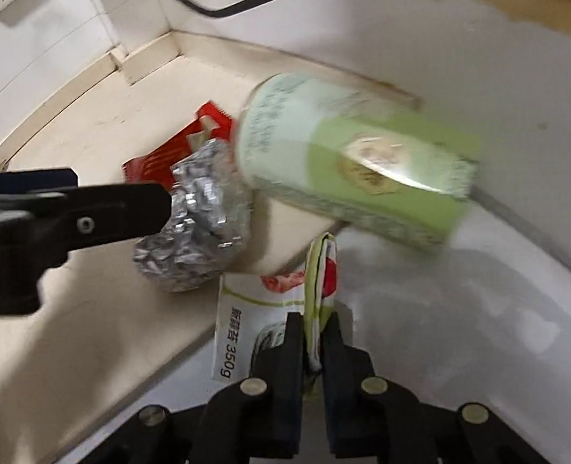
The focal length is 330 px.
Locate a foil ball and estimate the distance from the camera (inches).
(201, 220), 6 inches
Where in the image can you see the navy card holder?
This photo doesn't show any navy card holder.
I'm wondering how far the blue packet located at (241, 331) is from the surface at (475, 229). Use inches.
I can't answer that: there isn't a blue packet in the photo.
